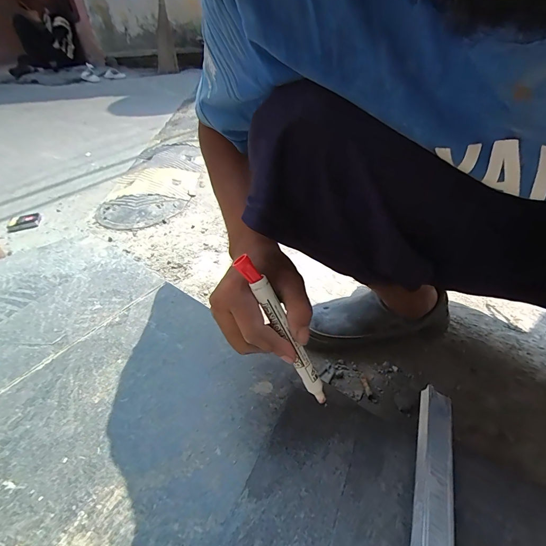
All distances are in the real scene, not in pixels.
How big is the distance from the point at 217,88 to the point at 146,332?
0.33m

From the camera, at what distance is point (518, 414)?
0.43 m

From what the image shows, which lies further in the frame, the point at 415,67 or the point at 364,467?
the point at 364,467

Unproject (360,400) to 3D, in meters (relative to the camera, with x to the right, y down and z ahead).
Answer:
(0.129, 0.187, 0.473)

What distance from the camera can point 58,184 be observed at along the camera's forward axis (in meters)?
1.46

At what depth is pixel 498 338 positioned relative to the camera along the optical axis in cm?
56.5

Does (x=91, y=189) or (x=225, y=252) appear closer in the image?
(x=225, y=252)

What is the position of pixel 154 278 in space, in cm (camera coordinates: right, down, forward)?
(-20.3, 0.9, 55.4)

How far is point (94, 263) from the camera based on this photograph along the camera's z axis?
1.948 feet

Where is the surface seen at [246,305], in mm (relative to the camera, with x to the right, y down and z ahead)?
(-22, 27, 261)

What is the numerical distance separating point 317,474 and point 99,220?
1.10 m

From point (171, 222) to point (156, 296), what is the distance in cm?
61.3

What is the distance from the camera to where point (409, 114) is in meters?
0.21

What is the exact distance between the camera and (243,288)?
0.860ft

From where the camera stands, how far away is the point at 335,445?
327 millimetres

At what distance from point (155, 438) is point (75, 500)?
82mm

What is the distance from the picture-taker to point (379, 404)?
46.7 cm

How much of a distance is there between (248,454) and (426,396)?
197 millimetres

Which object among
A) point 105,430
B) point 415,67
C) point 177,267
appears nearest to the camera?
point 415,67

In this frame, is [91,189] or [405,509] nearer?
[405,509]

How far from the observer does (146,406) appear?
14.83 inches

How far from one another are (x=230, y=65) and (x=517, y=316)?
68.1cm

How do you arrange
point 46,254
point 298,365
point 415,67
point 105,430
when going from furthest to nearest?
point 46,254
point 105,430
point 298,365
point 415,67
